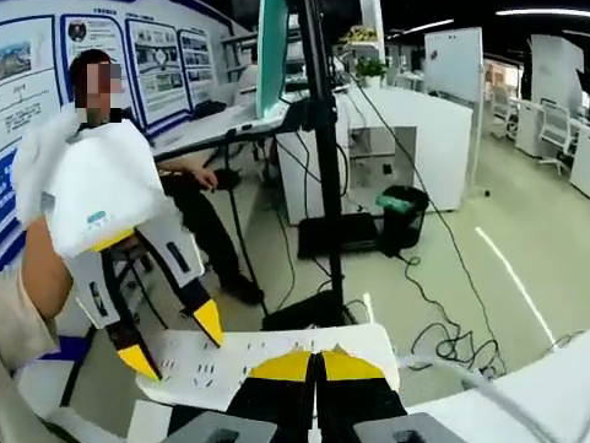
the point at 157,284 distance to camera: 137.8 centimeters
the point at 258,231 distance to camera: 174.9 centimeters
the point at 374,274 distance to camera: 126.3 centimeters
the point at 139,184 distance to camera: 11.2 centimeters
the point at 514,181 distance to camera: 187.9 centimeters
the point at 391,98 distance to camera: 147.8 centimeters
